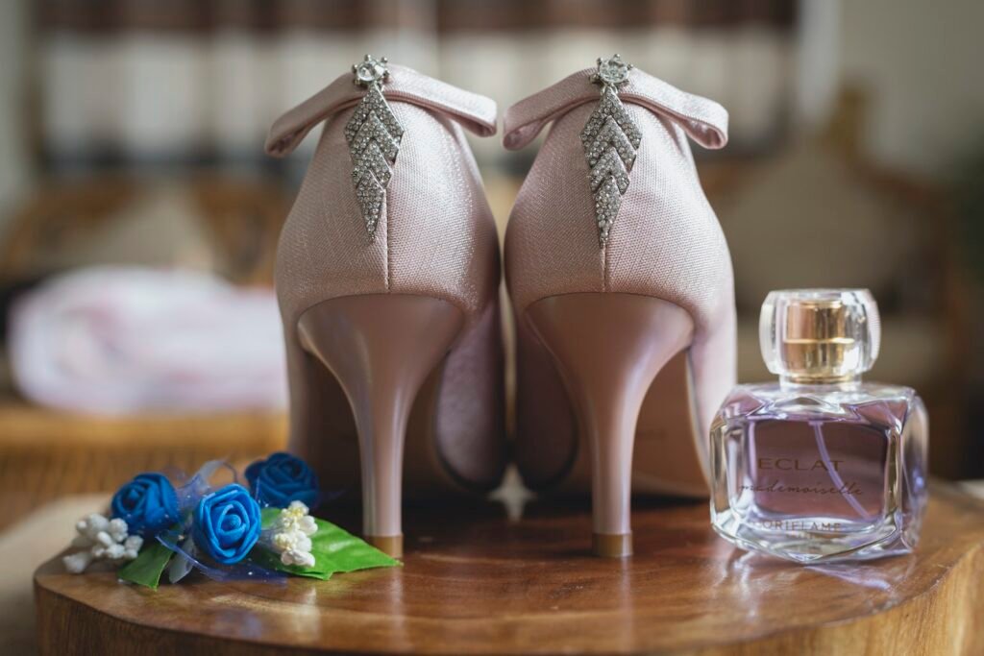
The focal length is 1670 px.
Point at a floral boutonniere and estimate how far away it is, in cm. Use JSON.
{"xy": [222, 529], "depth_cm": 50.4}
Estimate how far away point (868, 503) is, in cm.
51.4
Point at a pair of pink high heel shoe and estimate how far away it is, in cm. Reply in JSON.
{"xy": [562, 277], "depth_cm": 51.4}
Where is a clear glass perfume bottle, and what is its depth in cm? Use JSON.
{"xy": [821, 439], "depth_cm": 51.7}
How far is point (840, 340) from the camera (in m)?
0.537
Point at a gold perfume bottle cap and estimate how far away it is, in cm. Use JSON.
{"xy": [820, 333], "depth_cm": 53.7}
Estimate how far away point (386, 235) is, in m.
0.513
